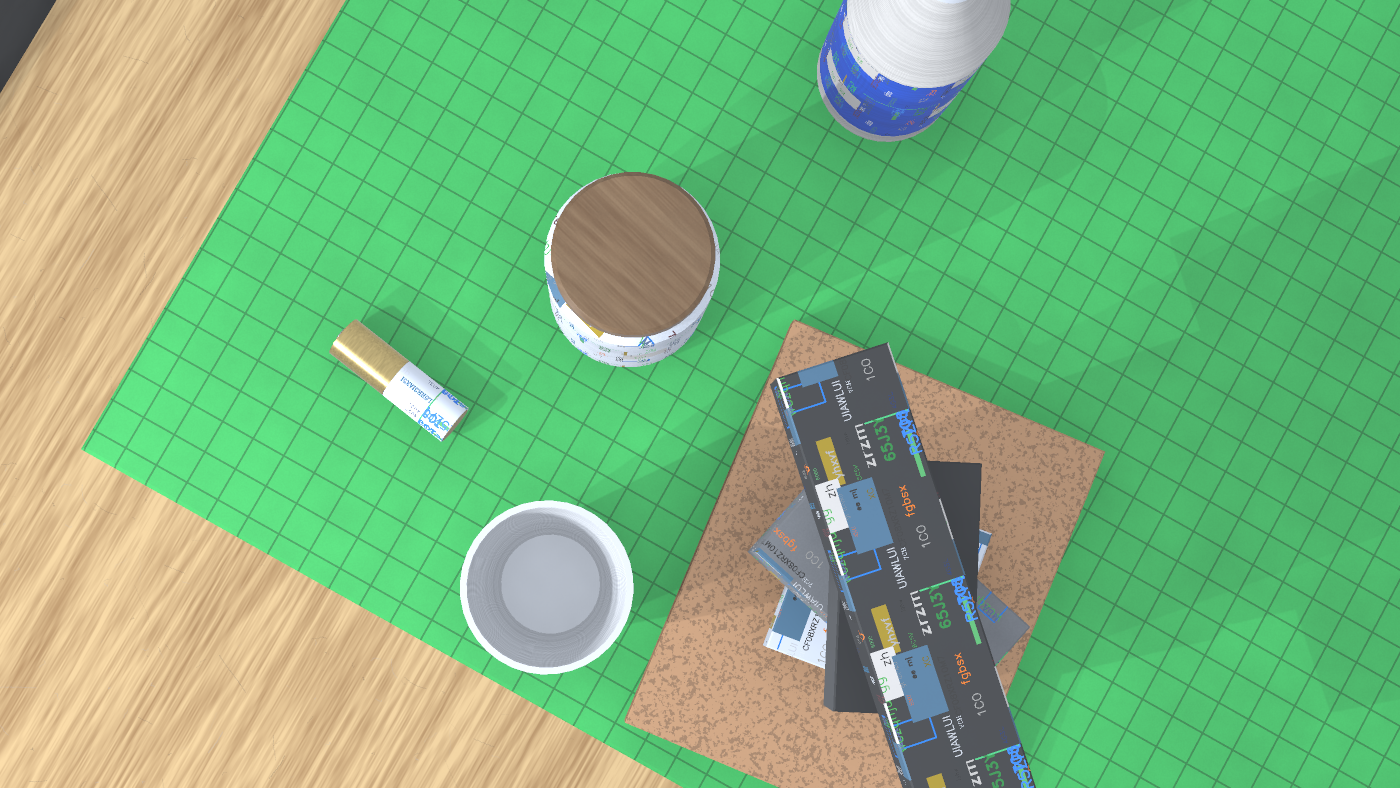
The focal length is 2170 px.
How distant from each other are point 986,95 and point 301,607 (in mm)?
806

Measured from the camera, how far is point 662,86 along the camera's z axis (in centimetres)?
108.0

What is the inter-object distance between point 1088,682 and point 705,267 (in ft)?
0.995

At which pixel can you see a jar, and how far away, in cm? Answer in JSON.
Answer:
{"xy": [631, 268], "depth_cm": 93.6}

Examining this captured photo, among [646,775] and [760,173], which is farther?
[646,775]

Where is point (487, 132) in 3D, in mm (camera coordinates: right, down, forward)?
(-105, -130, 1074)

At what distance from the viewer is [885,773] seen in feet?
3.412

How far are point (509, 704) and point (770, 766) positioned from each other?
669mm

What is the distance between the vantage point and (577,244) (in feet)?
3.070

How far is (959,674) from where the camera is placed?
89.4 centimetres

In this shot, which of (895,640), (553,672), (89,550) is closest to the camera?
(895,640)

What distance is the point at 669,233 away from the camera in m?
0.938

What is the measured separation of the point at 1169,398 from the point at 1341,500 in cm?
10.0

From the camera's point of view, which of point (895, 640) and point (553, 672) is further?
point (553, 672)

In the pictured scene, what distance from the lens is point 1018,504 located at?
105.3 cm

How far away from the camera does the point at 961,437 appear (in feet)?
3.457

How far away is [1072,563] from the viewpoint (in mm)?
1073

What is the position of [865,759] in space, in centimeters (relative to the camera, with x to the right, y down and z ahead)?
(7.9, 17.5, 104.0)
